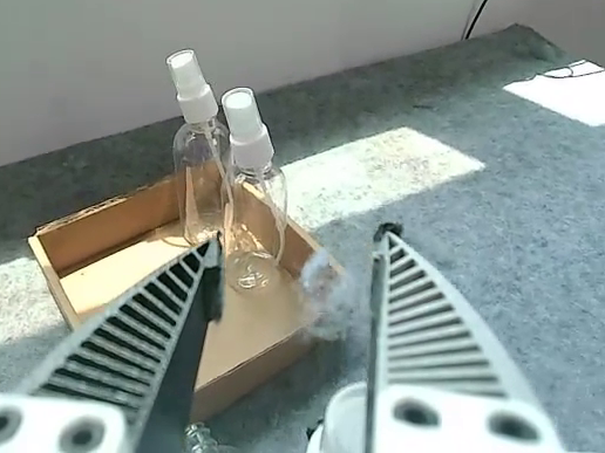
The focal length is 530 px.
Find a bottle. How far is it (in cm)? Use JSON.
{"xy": [257, 194], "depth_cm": 31.4}
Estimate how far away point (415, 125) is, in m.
0.518
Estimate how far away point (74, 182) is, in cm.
45.0
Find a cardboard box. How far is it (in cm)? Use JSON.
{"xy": [93, 253], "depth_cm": 38.3}
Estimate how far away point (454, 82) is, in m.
0.583
